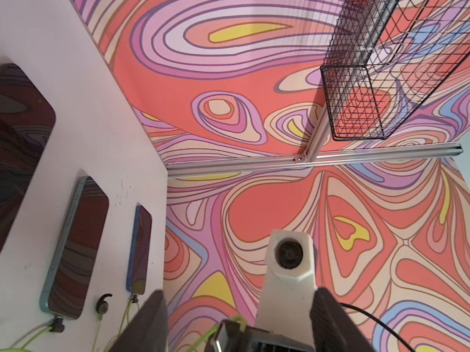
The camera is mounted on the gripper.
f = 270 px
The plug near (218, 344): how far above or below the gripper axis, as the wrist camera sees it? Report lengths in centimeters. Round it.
3 cm down
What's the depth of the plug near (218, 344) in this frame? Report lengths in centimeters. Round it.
12 cm
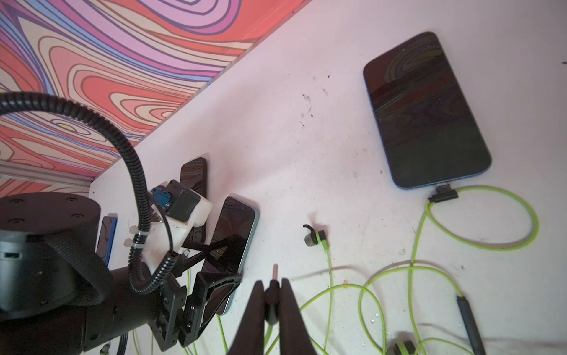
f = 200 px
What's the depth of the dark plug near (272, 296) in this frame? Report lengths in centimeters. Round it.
8 cm
